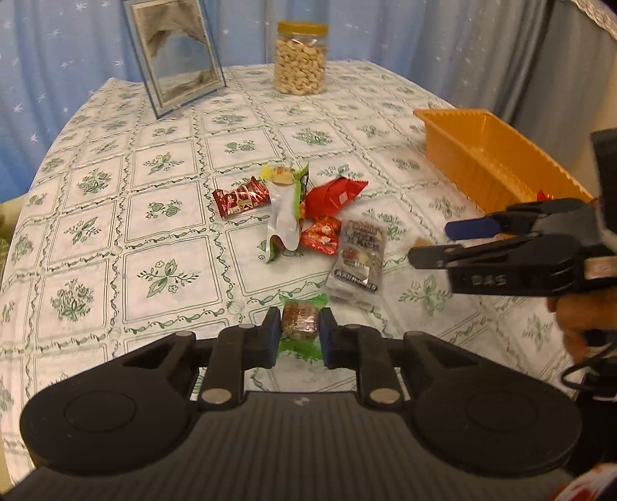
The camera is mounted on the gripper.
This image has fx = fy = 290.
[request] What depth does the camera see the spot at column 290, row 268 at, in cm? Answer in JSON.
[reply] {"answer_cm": 23.2}
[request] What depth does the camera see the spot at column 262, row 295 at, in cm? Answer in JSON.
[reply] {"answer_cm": 21.4}
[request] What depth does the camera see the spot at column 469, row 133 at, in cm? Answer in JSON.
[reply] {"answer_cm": 38.4}
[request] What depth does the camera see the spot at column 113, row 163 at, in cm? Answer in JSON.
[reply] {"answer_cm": 31.4}
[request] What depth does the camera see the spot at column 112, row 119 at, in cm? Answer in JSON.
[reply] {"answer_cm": 40.2}
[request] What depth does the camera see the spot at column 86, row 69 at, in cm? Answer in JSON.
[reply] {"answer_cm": 47.9}
